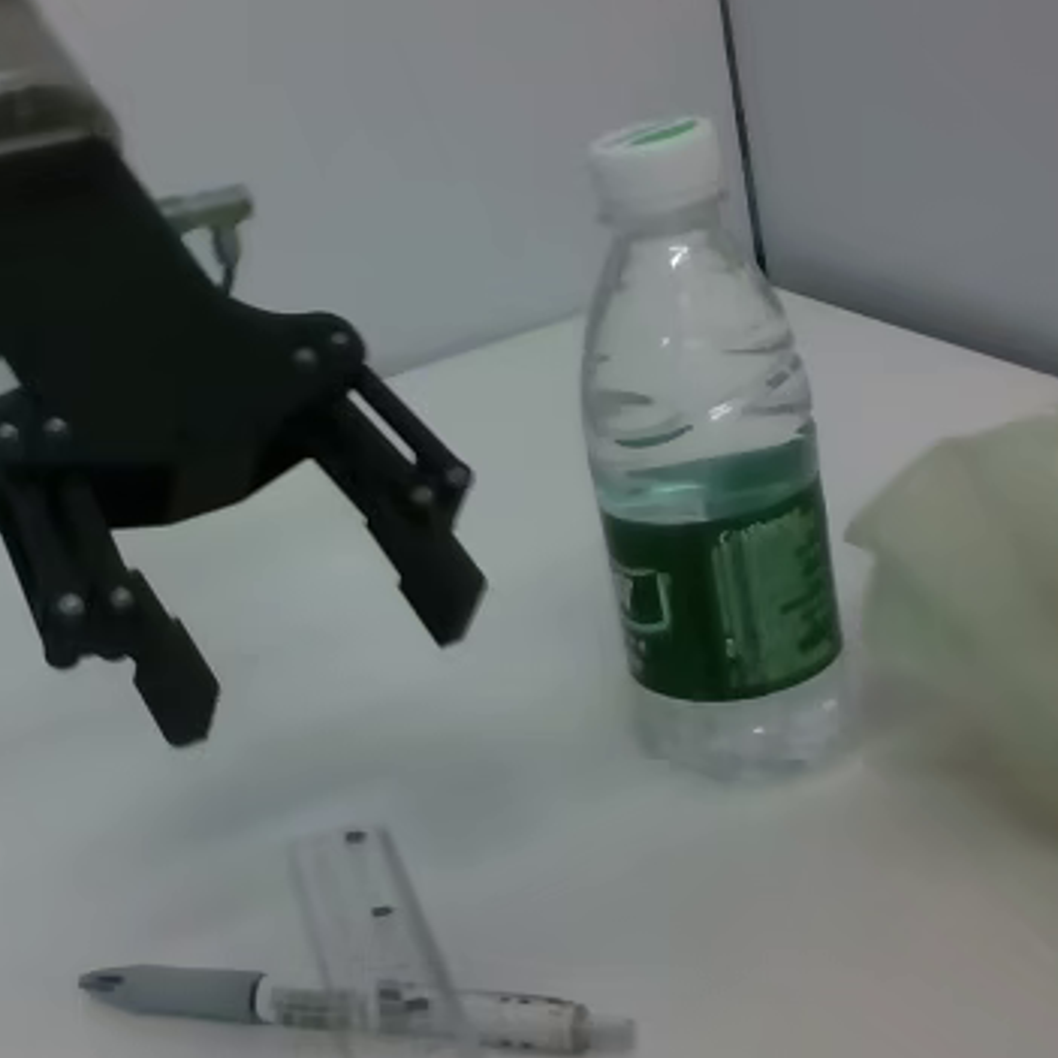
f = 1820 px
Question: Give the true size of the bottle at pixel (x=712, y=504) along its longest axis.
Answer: Roughly 18.0 centimetres

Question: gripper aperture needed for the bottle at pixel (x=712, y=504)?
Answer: Roughly 6.0 centimetres

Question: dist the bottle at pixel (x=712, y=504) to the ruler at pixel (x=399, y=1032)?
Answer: Roughly 15.7 centimetres

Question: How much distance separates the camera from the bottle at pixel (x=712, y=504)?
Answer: Roughly 47.8 centimetres

